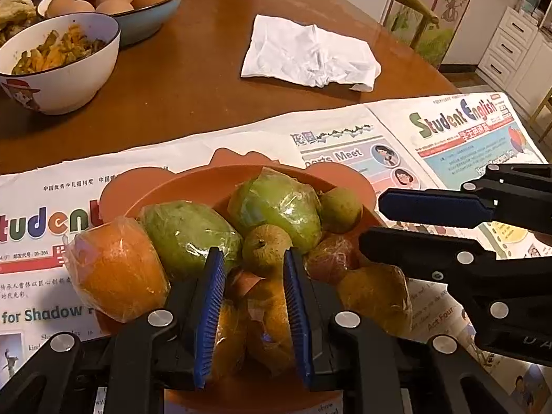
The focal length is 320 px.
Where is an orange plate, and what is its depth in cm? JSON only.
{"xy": [169, 188], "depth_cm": 17.1}
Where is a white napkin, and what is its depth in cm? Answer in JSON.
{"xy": [310, 54], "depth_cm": 34.3}
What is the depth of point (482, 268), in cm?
9.2
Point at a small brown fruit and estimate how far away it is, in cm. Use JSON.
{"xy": [266, 250], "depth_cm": 13.4}
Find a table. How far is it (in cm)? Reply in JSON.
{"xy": [190, 78], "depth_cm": 28.8}
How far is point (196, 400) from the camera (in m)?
0.106
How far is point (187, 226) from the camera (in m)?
0.139
